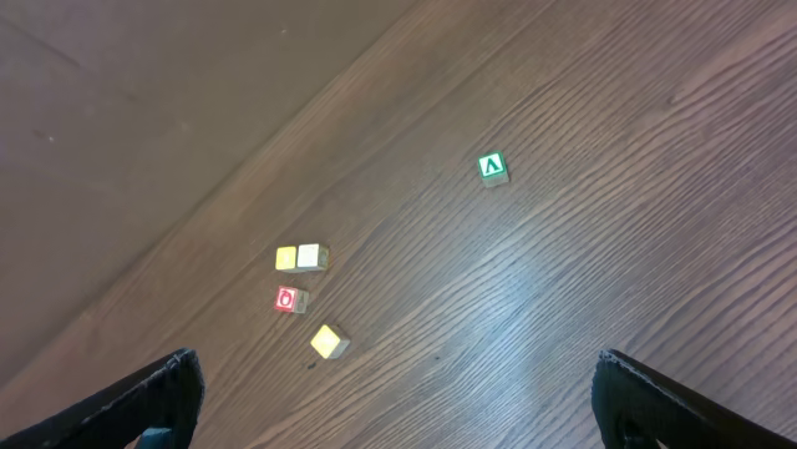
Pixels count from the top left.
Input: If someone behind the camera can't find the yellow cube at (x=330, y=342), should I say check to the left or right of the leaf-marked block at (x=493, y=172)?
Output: left
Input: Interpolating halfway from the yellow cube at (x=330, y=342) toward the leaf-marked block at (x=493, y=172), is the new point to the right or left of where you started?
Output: right
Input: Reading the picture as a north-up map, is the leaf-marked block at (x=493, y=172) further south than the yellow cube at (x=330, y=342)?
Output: no
